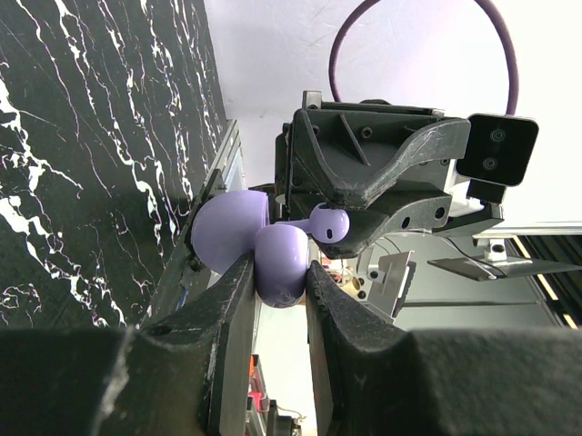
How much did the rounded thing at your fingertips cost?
Can't tell from the photo.
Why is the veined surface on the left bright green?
It isn't green; it's black with white veins.
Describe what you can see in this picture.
Your dark gripper fingers are at a smooth, rounded purple object, with a black mechanical device behind it, a black surface with white veins to the left and a pale background.
I want to know how far the spot at (452, 124) is from the camera. Use inches. A rough figure will do. Return JSON.
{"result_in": 8}
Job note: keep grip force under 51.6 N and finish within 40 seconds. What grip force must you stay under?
51.6 N
Depth of the spot at (196, 48) minus depth of the spot at (208, 220) in inches? A rough figure will do. Return JSON.
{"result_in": 16}
